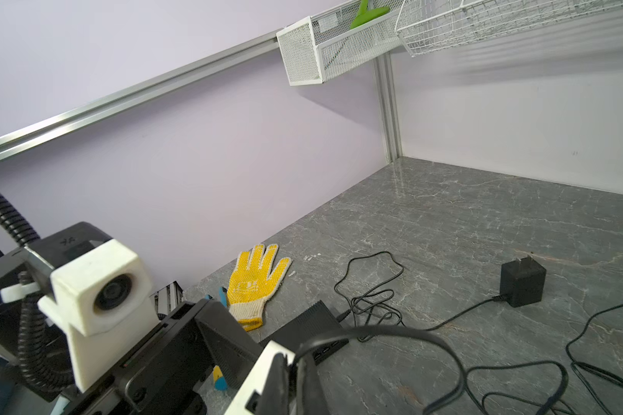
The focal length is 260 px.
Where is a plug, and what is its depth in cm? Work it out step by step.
Pixel: (522, 273)
Edges: (521, 306), (524, 257)
Apparent size = sqrt((524 - 521)^2 + (306 - 257)^2) = 49 px
Actual size: about 5.7 cm
Distance from the camera = focal length * actual size / apparent size = 260 * 5.7 / 49 = 30.2 cm
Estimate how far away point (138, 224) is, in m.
0.576
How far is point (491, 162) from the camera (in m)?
0.569
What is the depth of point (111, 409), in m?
0.147
